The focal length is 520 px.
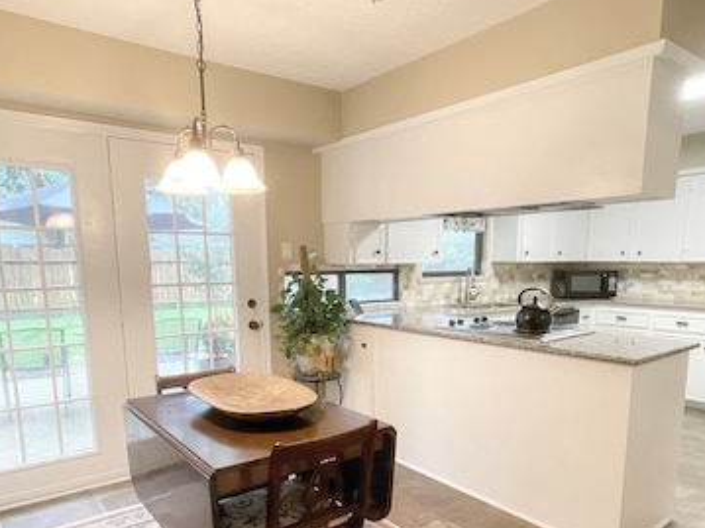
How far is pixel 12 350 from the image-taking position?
9.22ft

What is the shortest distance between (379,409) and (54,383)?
202cm

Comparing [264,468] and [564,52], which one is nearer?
[264,468]

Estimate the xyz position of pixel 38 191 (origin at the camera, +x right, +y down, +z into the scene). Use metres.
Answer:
(-1.69, -0.36, 2.91)

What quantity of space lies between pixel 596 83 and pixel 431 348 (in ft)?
5.21

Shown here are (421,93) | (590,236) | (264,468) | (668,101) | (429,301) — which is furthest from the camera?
(590,236)

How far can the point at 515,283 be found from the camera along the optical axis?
553cm

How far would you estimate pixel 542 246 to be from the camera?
5339 mm

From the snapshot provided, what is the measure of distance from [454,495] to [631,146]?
2000 millimetres

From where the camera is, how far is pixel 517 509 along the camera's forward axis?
8.43ft

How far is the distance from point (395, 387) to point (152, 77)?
2.32 m

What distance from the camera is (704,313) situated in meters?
4.38

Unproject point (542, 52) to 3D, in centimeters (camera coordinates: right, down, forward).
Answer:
(89, -95, 258)

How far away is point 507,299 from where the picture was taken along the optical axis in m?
5.39

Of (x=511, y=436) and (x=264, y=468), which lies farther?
(x=511, y=436)

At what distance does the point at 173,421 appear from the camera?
6.36 feet

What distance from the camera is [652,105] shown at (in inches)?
87.0

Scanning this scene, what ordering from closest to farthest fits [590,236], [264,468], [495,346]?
[264,468] < [495,346] < [590,236]

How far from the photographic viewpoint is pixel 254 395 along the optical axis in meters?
2.08

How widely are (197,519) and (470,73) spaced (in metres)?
2.54

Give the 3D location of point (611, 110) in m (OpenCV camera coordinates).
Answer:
(1.11, -0.62, 2.31)

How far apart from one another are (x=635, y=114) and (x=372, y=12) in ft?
4.27
